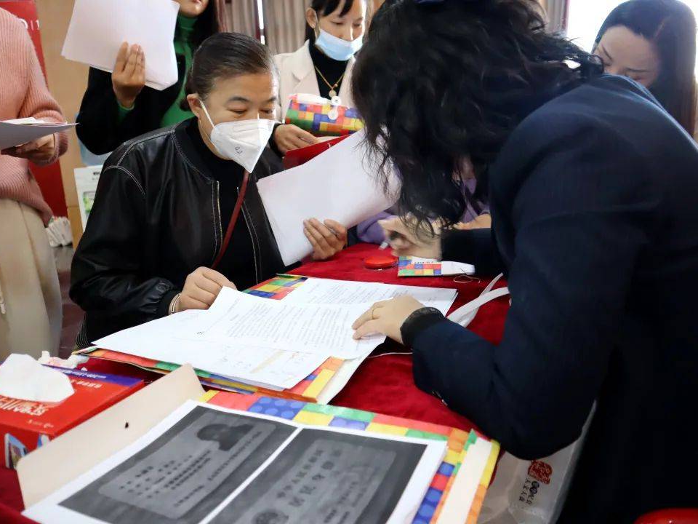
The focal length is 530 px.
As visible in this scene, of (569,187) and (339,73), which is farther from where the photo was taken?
(339,73)

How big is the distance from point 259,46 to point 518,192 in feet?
3.15

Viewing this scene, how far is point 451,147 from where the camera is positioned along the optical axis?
0.71m

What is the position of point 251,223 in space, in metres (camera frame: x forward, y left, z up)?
(1.42, 0.26, 0.10)

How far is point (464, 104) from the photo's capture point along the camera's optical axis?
69cm

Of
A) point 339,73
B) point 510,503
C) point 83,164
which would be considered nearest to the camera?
point 510,503

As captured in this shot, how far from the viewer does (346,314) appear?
0.87 metres

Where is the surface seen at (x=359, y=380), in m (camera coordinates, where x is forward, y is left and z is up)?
(0.67, -0.01, -0.15)

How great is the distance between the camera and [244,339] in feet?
2.51

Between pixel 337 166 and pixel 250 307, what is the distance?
0.50 metres

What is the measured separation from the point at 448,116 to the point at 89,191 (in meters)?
4.24

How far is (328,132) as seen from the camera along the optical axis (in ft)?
5.01

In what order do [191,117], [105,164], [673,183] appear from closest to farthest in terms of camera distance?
[673,183]
[105,164]
[191,117]

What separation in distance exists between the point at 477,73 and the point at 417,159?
0.14 m

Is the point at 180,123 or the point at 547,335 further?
the point at 180,123

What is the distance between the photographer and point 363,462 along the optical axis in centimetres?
48

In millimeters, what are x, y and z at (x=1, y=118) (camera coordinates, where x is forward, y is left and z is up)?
(1469, 960, 397)

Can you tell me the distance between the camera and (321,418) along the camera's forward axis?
559 millimetres

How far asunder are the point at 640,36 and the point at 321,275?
143cm

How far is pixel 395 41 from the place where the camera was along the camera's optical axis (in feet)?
2.33

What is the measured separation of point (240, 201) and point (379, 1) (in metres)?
1.79

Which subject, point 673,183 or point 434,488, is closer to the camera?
point 434,488

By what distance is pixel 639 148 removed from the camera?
0.54 metres
